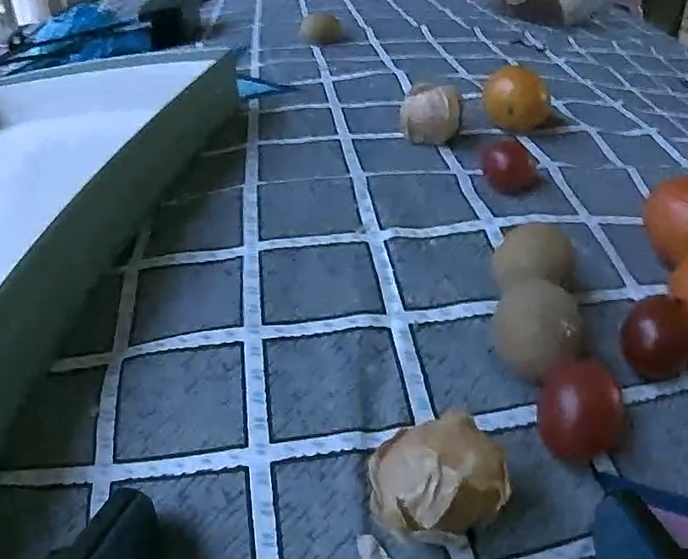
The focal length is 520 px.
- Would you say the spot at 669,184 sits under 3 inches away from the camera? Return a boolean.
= False
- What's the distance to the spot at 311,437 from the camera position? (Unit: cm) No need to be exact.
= 12
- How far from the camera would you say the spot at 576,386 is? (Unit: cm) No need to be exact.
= 11
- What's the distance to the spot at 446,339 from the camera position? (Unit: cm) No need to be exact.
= 15
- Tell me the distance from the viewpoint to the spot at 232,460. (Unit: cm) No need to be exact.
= 12
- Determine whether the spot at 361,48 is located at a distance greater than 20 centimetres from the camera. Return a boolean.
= True
